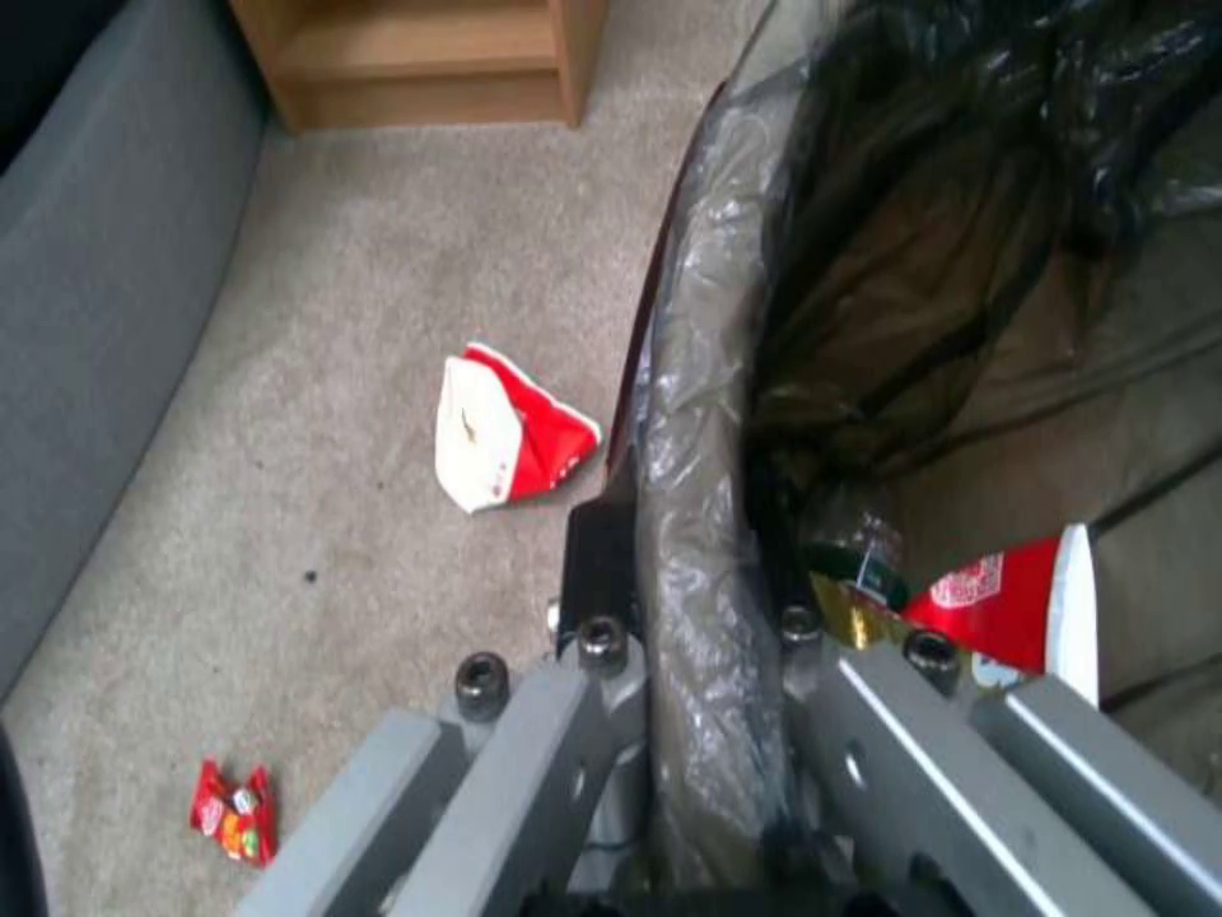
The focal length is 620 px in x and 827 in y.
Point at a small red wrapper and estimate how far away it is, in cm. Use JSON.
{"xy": [232, 813], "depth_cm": 43.6}
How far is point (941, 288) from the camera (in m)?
0.20
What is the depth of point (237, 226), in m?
0.71
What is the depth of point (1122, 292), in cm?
20.1
